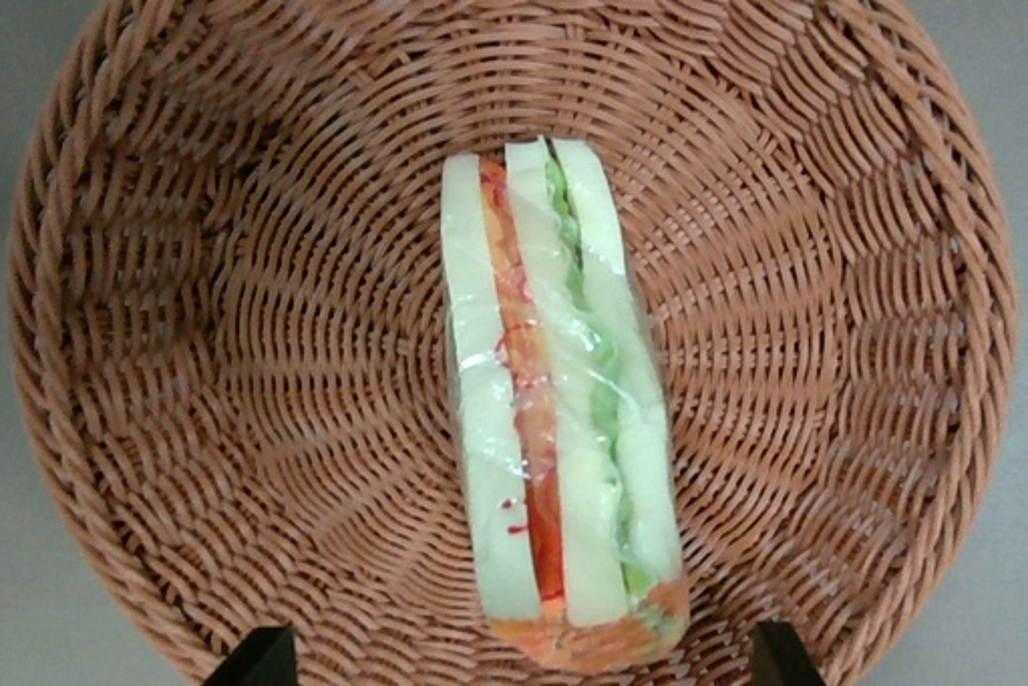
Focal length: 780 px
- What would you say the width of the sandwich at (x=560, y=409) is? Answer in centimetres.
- It measures about 4.8 centimetres.
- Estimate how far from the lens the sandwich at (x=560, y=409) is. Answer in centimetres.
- The camera is 17.9 centimetres from the sandwich at (x=560, y=409).
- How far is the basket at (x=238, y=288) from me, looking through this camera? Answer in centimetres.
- It's 26.7 centimetres away.
